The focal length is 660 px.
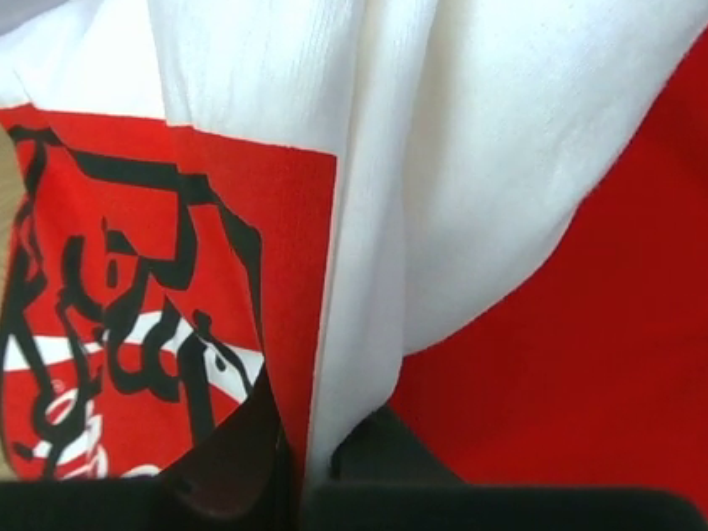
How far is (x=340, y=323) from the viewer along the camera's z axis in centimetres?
10.0

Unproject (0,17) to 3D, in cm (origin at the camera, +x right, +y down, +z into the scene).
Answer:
(-15.0, -10.6, 27.9)

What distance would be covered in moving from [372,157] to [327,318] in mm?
26

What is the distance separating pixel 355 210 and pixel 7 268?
0.788 feet

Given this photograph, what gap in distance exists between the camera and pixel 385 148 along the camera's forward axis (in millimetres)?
103

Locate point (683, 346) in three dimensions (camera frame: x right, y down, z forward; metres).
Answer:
(0.118, 0.029, 0.235)

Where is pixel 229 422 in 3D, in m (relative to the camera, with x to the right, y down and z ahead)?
(-0.019, 0.024, 0.100)

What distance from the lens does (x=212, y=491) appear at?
0.236 feet

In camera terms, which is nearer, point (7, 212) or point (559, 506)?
point (559, 506)

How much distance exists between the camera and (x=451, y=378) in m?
0.252

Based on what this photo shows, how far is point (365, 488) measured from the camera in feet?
0.112

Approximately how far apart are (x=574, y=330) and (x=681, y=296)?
3.9 cm

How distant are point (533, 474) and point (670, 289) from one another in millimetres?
84

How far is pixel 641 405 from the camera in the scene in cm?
24.0

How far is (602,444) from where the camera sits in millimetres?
244

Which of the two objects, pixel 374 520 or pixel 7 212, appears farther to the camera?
pixel 7 212

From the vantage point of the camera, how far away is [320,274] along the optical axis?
0.330ft

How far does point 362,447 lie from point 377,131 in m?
0.048

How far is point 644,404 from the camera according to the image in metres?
0.240

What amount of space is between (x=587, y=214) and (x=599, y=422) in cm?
7.7
